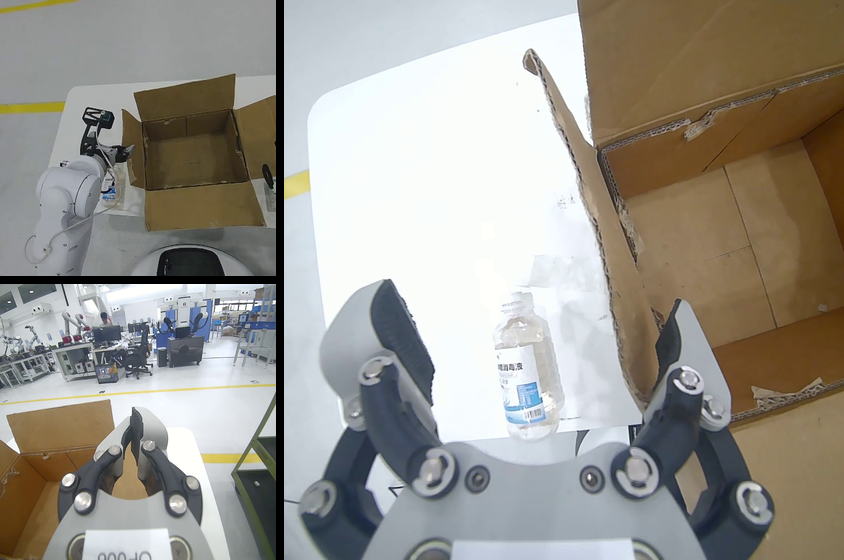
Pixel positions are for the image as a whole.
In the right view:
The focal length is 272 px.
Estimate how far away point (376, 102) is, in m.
0.41
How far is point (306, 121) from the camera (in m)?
1.13
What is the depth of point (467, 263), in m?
0.39
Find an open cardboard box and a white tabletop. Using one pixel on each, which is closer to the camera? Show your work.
Open cardboard box: pixel (781, 241), depth ~ 32.9 cm
White tabletop: pixel (413, 185), depth ~ 40.2 cm
Depths: 32.9 < 40.2
Closer to the camera: open cardboard box
